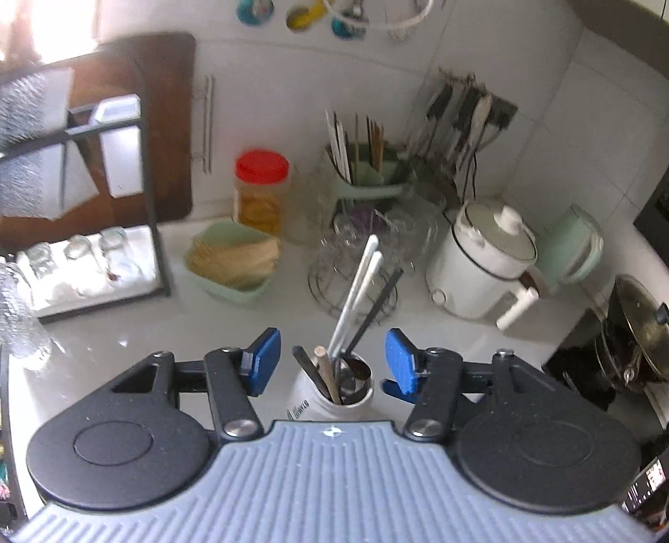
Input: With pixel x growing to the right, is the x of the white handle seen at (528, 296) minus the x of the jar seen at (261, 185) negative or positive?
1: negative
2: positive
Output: 2
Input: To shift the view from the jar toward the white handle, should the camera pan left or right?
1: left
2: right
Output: 2
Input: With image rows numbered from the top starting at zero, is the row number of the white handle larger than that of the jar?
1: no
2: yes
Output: 2
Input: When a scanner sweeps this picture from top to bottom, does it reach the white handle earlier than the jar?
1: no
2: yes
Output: 1
